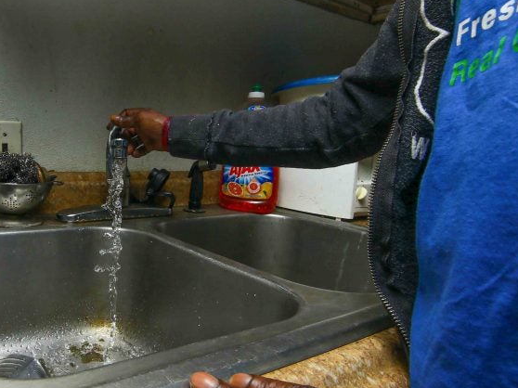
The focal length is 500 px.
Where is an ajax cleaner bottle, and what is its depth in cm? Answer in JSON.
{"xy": [250, 177], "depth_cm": 106.1}
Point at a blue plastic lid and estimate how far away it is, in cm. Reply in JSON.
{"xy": [307, 83], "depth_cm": 103.8}
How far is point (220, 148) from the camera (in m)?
0.724
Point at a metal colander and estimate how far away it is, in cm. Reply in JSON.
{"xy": [14, 195], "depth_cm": 78.4}
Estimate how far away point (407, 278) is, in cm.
52.2
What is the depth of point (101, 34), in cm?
95.2
